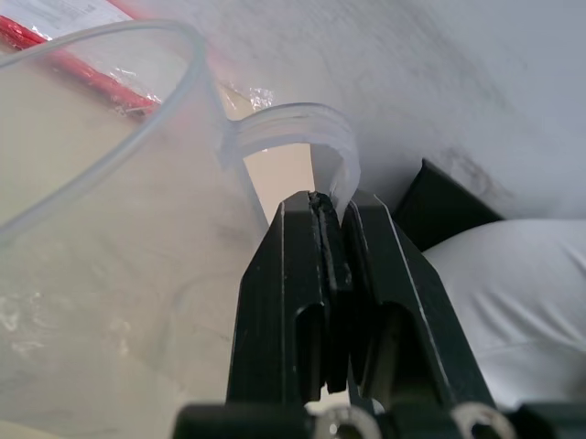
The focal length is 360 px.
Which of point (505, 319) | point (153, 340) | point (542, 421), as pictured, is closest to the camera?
point (542, 421)

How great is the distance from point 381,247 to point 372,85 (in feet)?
1.965

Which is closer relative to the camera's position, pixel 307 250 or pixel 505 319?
pixel 307 250

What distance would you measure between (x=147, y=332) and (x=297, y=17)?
1.694ft

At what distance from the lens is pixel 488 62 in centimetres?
58.5

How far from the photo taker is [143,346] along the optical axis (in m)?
0.140

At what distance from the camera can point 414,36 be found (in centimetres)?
55.2

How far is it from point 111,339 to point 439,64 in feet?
2.027

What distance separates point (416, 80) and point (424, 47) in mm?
54

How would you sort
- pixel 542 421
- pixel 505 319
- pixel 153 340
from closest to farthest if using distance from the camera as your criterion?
pixel 542 421 → pixel 153 340 → pixel 505 319

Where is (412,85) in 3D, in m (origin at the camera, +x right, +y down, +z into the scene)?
(0.202, -0.221, 0.609)

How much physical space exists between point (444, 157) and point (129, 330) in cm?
70.9

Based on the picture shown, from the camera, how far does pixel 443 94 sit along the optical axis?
62.3 cm

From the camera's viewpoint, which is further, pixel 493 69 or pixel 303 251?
pixel 493 69

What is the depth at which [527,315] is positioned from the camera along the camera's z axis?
0.460m

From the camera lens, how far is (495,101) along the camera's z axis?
2.078 feet

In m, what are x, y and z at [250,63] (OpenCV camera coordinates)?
(-0.068, -0.241, 0.570)

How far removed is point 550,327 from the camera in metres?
0.450

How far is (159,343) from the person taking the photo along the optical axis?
141 millimetres

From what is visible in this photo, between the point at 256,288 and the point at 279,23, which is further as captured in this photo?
the point at 279,23

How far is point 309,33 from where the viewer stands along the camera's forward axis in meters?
0.543

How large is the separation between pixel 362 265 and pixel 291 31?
556mm

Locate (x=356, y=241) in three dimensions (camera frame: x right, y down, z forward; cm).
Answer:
(1.1, 0.5, 6.4)
